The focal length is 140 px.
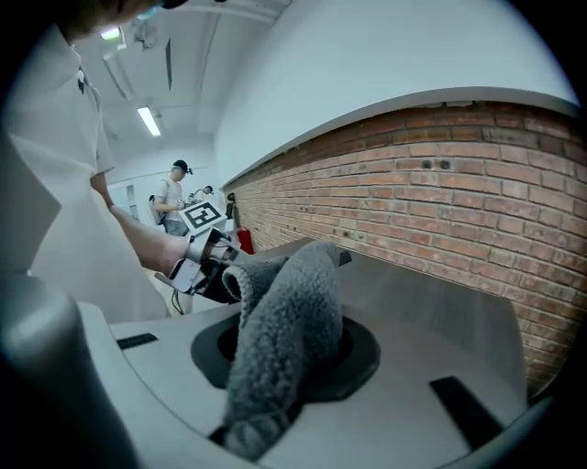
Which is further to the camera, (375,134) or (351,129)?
(351,129)

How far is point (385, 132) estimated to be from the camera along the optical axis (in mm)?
467

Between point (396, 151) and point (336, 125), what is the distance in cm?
31.9

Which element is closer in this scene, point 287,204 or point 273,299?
point 273,299

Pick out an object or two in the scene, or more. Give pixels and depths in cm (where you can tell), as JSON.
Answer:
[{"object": "person", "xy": [172, 197]}, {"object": "cloth", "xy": [285, 321], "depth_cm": 5.8}]

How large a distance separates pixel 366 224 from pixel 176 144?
465.3 centimetres

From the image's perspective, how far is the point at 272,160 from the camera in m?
1.26

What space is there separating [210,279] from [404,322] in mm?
491

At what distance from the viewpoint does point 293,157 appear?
1011 mm

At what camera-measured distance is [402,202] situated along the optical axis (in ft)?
1.65

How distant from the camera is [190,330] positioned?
0.32 m

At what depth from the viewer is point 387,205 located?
55.9 cm

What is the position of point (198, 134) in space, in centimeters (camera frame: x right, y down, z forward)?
(-255.8, -266.5, 287.2)

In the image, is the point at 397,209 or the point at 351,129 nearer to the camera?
the point at 397,209

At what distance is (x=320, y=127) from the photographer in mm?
615

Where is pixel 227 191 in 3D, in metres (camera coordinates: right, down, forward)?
(-1.729, -1.059, 3.375)

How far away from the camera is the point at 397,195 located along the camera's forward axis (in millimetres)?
511

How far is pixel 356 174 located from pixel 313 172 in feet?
1.06
